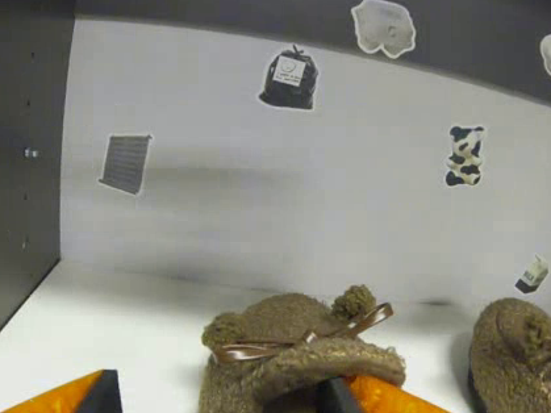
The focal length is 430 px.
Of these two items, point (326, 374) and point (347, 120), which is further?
point (347, 120)

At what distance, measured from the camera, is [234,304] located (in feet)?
0.99

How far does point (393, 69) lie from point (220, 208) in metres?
0.17

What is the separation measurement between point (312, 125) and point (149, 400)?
216 millimetres

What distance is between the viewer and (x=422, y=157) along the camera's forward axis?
11.62 inches

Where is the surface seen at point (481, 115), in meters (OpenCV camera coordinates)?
(0.157, -0.074, 0.283)

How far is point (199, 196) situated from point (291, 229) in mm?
74

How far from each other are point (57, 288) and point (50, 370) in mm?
90

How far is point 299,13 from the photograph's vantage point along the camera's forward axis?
24.3 cm

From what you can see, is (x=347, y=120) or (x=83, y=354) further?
(x=347, y=120)

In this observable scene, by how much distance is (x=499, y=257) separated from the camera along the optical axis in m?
0.34

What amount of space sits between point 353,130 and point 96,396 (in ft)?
0.78

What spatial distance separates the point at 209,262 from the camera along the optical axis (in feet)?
1.06

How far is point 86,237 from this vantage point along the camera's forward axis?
0.30 m

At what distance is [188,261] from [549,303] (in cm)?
38.3

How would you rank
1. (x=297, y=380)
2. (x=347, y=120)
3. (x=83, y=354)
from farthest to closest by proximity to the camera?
(x=347, y=120) → (x=83, y=354) → (x=297, y=380)

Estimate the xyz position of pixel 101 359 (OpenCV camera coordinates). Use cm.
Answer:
(-9.4, 9.9, 20.7)

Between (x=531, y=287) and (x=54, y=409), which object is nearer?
(x=54, y=409)

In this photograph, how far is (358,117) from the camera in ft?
0.91

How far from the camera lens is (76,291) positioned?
266 millimetres

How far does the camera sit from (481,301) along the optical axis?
0.37 meters

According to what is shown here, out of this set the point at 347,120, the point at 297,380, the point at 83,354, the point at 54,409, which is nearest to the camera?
the point at 54,409

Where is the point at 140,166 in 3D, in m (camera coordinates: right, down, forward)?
(-0.095, -0.032, 0.283)
